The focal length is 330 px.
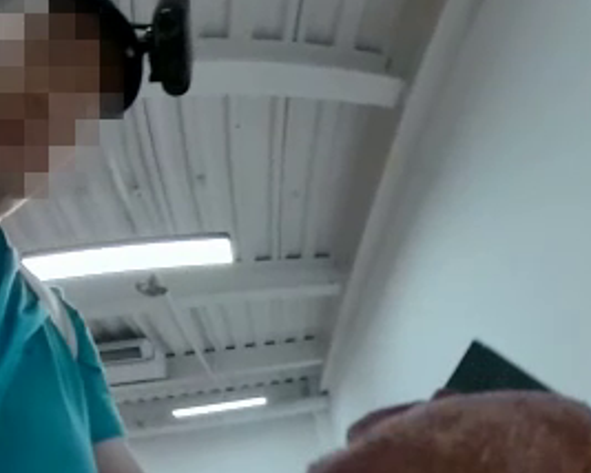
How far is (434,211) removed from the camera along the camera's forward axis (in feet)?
4.714

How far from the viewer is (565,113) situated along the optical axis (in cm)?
72.2

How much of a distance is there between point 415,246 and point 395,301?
1.442 feet

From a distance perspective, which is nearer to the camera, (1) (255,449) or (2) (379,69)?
(2) (379,69)

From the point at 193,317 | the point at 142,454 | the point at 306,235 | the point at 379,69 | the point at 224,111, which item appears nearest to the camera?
the point at 379,69

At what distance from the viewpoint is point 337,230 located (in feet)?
8.539

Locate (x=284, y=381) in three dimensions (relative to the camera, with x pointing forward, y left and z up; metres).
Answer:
(5.096, 0.265, -2.257)

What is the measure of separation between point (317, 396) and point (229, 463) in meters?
1.674

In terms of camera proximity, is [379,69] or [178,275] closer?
[379,69]

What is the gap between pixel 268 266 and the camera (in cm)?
274.7

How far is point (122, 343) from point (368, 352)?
2.366m

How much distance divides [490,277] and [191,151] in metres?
1.688

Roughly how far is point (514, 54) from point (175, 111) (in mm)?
1536

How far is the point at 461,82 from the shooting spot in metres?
1.205

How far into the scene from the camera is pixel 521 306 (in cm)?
87.6

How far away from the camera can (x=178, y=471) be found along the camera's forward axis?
13.810 feet

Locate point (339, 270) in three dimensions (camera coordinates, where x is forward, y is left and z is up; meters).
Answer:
(2.737, -0.350, -0.271)

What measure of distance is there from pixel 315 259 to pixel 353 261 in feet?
1.736

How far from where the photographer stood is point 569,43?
2.273 feet

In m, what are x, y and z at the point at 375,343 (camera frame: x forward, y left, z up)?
(2.331, -0.564, -0.779)

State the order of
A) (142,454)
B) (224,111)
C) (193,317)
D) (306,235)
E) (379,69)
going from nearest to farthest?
(379,69) → (224,111) → (306,235) → (193,317) → (142,454)

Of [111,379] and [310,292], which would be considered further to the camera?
[111,379]

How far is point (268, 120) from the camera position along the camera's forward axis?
1.902 meters
